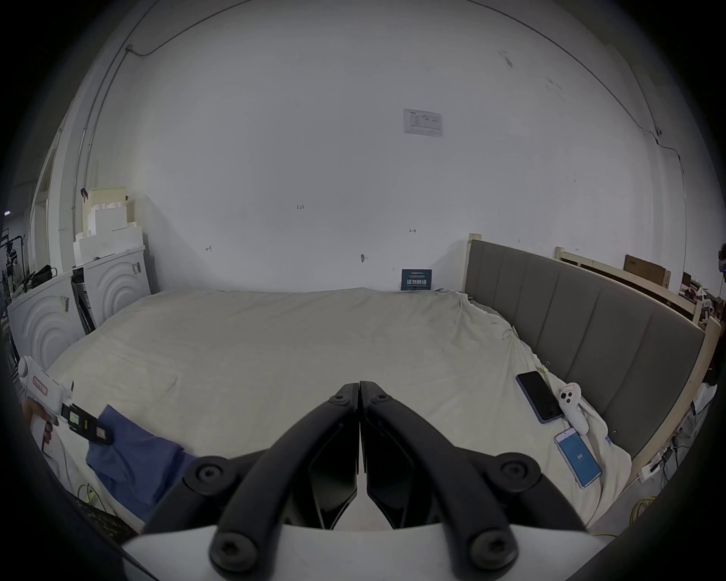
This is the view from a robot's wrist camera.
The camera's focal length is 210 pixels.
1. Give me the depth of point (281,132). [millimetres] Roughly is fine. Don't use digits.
nine hundred twenty-six millimetres
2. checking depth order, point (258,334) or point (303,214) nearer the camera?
point (258,334)
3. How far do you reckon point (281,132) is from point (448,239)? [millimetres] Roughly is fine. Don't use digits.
one thousand one hundred twenty-eight millimetres
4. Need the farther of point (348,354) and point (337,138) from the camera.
point (337,138)
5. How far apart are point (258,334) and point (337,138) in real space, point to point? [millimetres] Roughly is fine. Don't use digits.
one thousand twenty-eight millimetres
